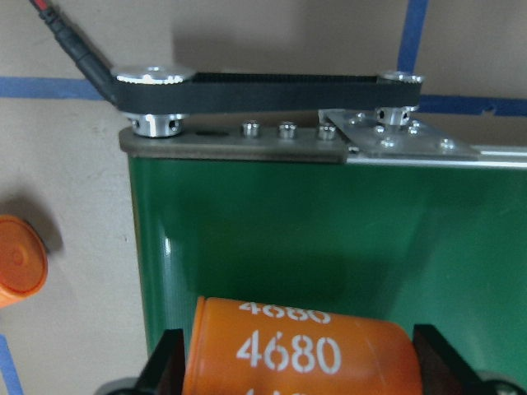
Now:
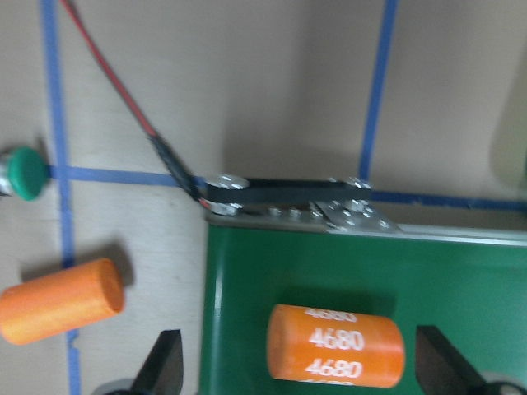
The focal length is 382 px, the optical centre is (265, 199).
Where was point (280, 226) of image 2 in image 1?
[259, 154]
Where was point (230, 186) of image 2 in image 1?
[157, 80]
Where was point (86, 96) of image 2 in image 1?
out of view
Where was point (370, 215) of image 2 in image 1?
[416, 131]
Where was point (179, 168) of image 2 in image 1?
[99, 65]
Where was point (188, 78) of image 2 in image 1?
out of view
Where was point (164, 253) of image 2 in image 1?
[99, 204]
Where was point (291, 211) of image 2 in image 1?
[282, 128]
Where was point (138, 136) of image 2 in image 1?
[22, 12]
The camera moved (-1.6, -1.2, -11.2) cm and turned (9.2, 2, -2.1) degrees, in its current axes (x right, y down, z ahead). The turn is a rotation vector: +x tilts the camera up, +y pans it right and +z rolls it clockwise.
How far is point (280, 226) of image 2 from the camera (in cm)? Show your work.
Same point in image 1: (259, 154)
Lens distortion: small
Corrected for the turn = (259, 154) rotated by (-9.2, -2, 2.1) degrees = (246, 215)
Shift in x = 246 - 280 = -34 px
Pixels from centre = 246 - 265 = -19 px
Depth = (focal length × move right - pixels from centre × move ahead) / shift = (382 × (-1.6) - (-19) × (-11.2)) / (-34) = (-611.2 - 212.8) / (-34) = -824 / (-34) = 24.2 cm
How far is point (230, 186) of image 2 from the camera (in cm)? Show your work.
Same point in image 1: (157, 80)
Lens distortion: small
Corrected for the turn = (157, 80) rotated by (-9.2, -2, 2.1) degrees = (150, 140)
Shift in x = 150 - 230 = -80 px
Pixels from centre = 150 - 265 = -115 px
Depth = (focal length × move right - pixels from centre × move ahead) / shift = (382 × (-1.6) - (-115) × (-11.2)) / (-80) = (-611.2 - 1288) / (-80) = -1899.2 / (-80) = 23.7 cm
